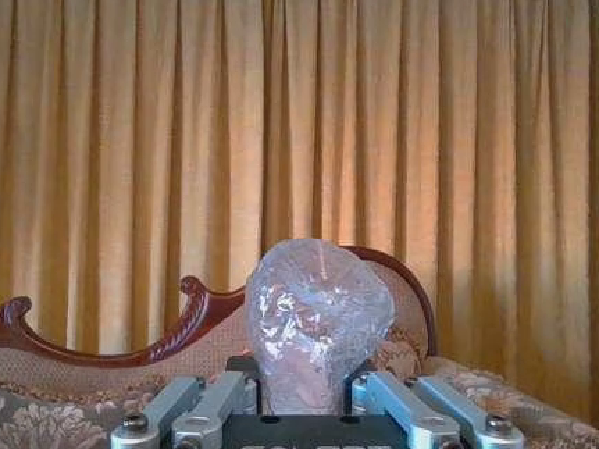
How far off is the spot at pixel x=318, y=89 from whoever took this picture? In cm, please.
It's 243cm away.
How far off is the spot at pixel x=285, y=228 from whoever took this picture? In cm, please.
It's 235cm away.
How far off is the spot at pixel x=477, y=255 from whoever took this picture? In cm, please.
It's 245cm away.
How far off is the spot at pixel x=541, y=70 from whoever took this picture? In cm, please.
It's 251cm away.
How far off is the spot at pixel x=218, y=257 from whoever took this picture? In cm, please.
It's 230cm away.
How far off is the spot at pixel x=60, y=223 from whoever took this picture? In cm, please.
It's 225cm away.
